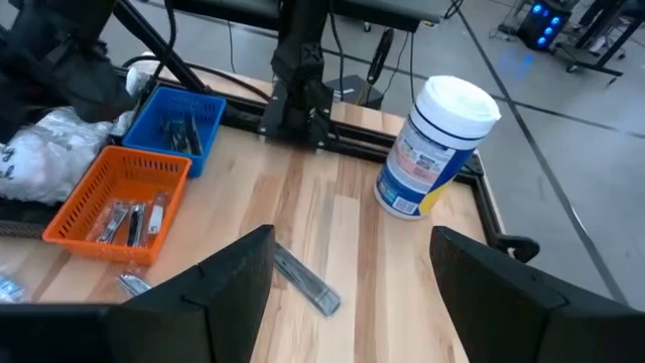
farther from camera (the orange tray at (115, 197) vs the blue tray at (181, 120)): blue tray
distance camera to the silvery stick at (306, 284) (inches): 16.8
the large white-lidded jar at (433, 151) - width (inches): 4.0
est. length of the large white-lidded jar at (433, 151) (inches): 8.8
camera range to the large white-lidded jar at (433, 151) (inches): 17.4
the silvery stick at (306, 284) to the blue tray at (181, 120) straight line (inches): 13.8
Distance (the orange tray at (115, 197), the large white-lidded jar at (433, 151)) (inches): 17.3
